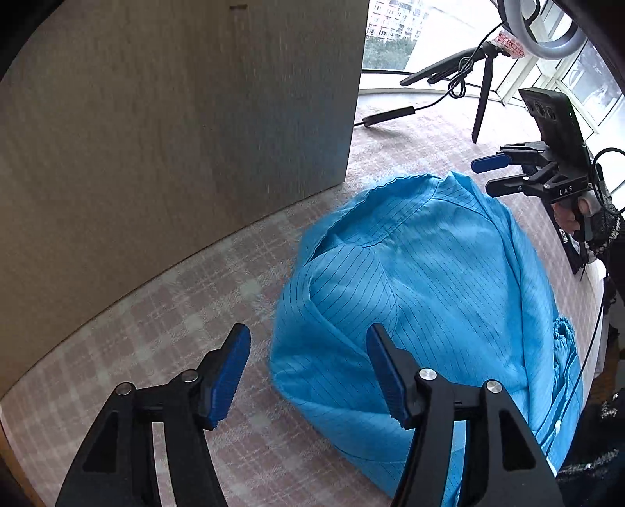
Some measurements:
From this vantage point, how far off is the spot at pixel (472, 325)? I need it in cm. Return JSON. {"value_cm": 15.1}
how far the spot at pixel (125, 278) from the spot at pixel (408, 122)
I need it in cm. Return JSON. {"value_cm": 37.7}
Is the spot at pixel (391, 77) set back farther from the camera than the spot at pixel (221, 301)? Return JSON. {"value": true}
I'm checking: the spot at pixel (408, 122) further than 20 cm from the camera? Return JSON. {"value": true}
